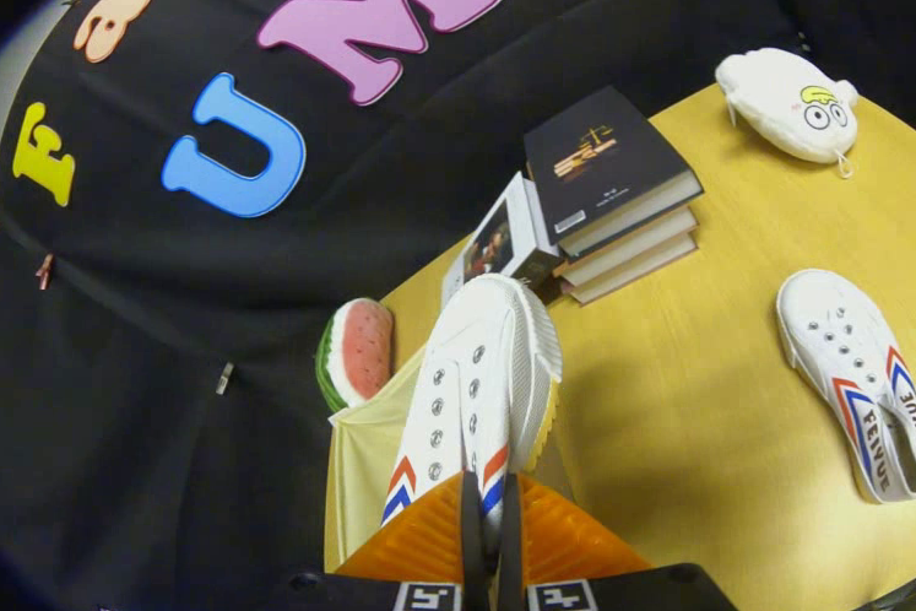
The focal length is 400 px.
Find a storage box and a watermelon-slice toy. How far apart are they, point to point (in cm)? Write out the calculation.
Storage box: at (362, 459), depth ≈ 43.3 cm
Watermelon-slice toy: at (357, 351), depth ≈ 67.9 cm
Gap across the image ≈ 15.0 cm
Depth gap = 67.9 - 43.3 = 24.6 cm
Straight-line distance = sqrt(gap across the image^2 + depth gap^2) = sqrt(15.0^2 + 24.6^2) = 28.8 cm
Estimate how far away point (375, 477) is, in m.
0.423
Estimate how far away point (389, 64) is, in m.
0.555
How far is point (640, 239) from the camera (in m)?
0.403
